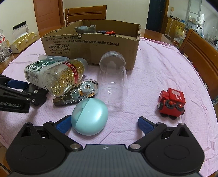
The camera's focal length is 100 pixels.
Q: The teal egg-shaped case at pixel column 89, row 116 — how wide is it in reality?
A: Roughly 0.046 metres
Q: What's the distance between the teal egg-shaped case at pixel column 89, row 116 and the red toy train at pixel column 171, row 103?
A: Roughly 0.125 metres
Q: Tell me the distance between the camera and the teal egg-shaped case at pixel column 89, row 116.
A: Roughly 0.121 metres
Q: What's the depth of the correction tape at pixel column 78, row 94 in this frame?
A: Roughly 0.167 metres
